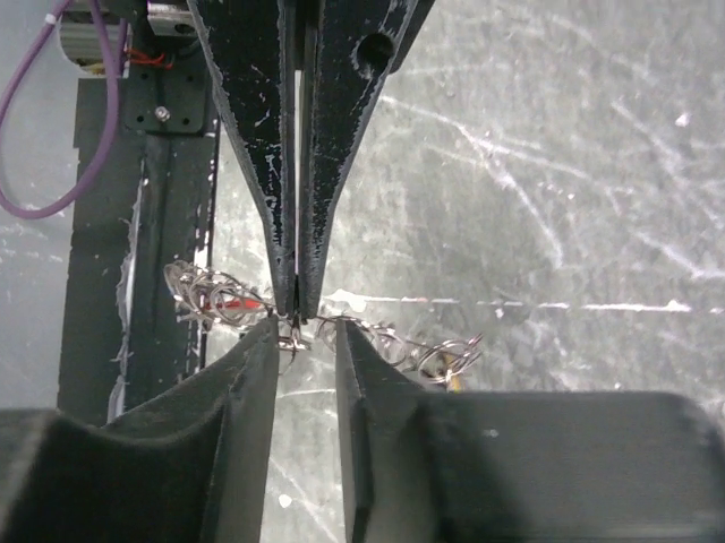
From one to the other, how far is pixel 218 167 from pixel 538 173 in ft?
0.958

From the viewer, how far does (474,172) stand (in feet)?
1.495

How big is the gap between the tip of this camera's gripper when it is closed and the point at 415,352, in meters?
0.292

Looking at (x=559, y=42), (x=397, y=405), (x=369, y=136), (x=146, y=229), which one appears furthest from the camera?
(x=559, y=42)

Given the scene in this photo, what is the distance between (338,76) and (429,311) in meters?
0.349

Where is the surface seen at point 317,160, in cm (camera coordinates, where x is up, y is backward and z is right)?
(2.6, -11.4, -1.1)

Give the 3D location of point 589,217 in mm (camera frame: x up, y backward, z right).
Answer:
(49, -463, 207)

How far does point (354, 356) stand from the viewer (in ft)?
0.356

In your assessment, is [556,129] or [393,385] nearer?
[393,385]

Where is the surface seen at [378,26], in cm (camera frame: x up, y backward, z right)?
(4.8, -9.7, 0.3)

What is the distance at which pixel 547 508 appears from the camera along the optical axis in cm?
3.0

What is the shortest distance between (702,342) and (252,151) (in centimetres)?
49.1

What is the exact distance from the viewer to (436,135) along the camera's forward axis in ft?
1.495

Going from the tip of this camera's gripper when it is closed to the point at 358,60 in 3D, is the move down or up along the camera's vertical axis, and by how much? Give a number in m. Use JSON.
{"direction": "up", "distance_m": 0.062}

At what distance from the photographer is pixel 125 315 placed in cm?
40.4

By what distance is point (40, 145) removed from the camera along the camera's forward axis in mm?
411

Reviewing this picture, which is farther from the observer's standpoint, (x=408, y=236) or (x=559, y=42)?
(x=559, y=42)

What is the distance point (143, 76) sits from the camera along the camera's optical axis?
424 millimetres

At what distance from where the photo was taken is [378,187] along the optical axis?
1.457 ft

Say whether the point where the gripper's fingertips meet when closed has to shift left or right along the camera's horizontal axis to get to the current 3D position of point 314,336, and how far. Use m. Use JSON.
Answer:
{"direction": "left", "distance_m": 0.026}

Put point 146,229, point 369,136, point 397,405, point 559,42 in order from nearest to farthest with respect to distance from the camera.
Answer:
point 397,405 < point 146,229 < point 369,136 < point 559,42

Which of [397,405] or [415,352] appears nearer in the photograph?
[397,405]

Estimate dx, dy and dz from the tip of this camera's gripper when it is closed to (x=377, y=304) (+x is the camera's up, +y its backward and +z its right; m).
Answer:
(-0.011, -0.284, 0.029)

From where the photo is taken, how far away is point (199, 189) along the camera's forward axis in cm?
42.6

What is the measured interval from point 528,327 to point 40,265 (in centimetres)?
42.8

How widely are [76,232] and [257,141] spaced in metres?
0.371

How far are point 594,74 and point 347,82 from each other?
462 millimetres
